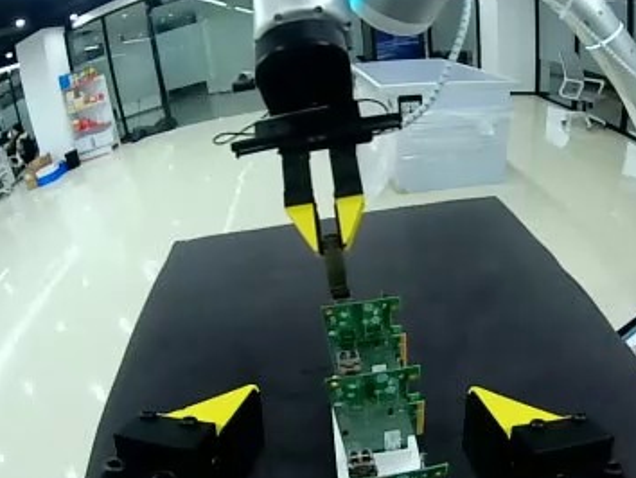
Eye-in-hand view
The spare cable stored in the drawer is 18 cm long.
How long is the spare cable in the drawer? 18 cm
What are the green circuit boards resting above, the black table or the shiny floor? They are above the black table.
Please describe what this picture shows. A robot arm with a yellow-tipped gripper reaches down over green circuit boards on a black table in a bright indoor space, with another pair of yellow-tipped jaws in the foreground.
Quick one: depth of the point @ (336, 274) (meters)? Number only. 0.28
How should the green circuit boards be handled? Hold them gently by the edges and avoid pressing on the components.
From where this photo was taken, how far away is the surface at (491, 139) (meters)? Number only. 2.37
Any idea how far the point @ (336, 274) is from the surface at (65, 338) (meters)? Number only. 2.21
